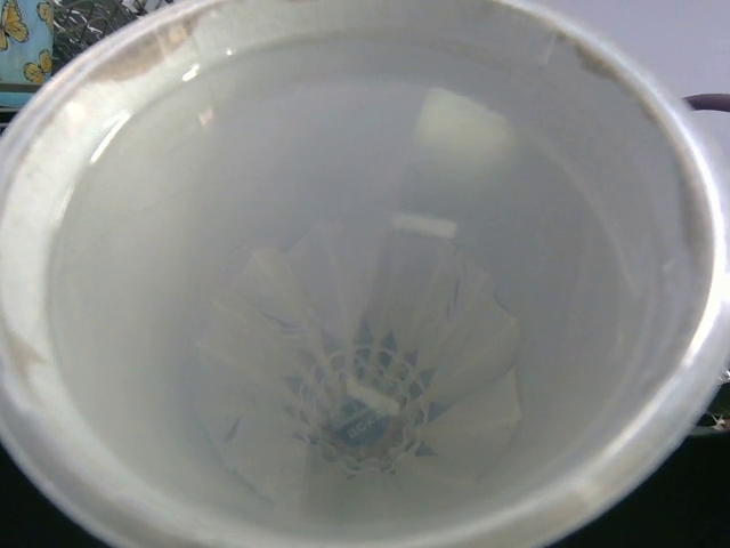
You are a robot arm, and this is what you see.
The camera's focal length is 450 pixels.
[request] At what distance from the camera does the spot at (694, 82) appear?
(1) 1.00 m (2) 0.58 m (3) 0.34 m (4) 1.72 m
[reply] 2
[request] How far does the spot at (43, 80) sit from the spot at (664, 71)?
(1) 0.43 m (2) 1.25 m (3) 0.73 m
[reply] 3
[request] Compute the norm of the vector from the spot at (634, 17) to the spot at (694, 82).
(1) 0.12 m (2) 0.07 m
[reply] 1
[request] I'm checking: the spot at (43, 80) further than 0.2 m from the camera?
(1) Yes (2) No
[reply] 1
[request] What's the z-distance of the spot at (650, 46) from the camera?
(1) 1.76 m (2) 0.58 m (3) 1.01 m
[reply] 2
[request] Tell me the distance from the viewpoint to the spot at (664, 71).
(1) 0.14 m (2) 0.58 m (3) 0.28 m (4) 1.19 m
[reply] 2
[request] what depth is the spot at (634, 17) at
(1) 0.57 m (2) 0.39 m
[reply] 1
